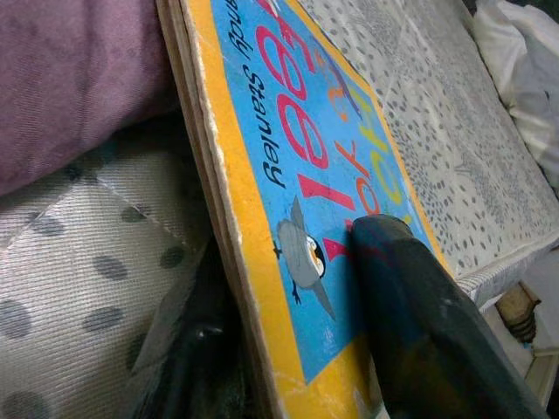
From the camera's viewpoint, the closer of the spot at (265, 297) and the spot at (66, 211) is the spot at (265, 297).
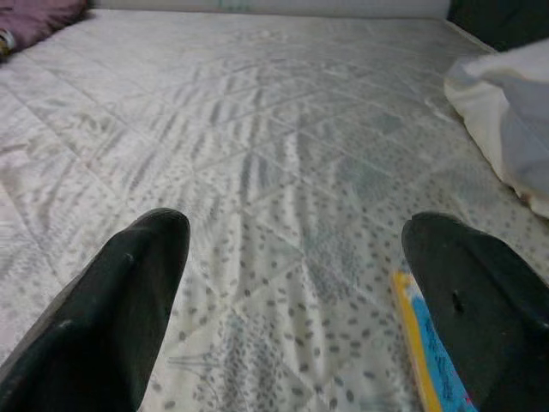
From the camera's viewpoint, the closer of the spot at (91, 182) and the spot at (196, 329) is the spot at (196, 329).
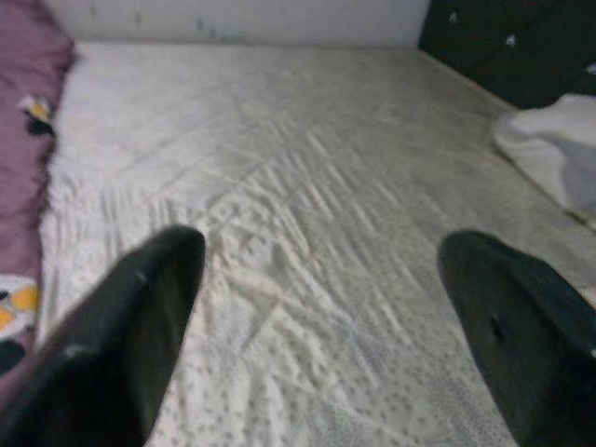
From the camera's viewpoint, the closer of the spot at (185, 170) and the spot at (207, 83) is the spot at (185, 170).
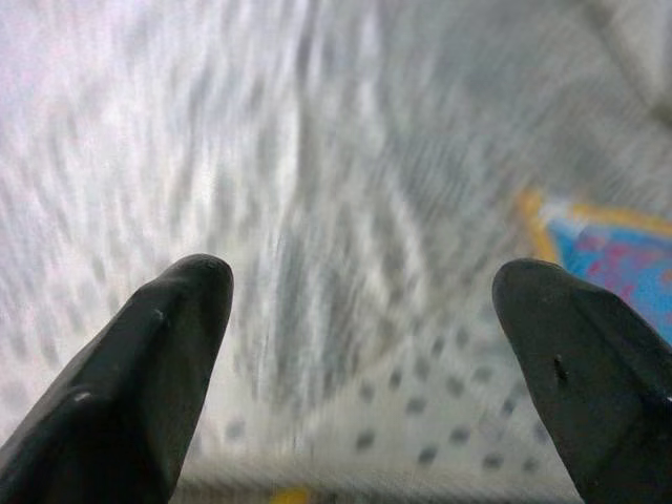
From the camera's viewpoint, the closer of the spot at (541, 301) and the spot at (356, 265) is the spot at (541, 301).
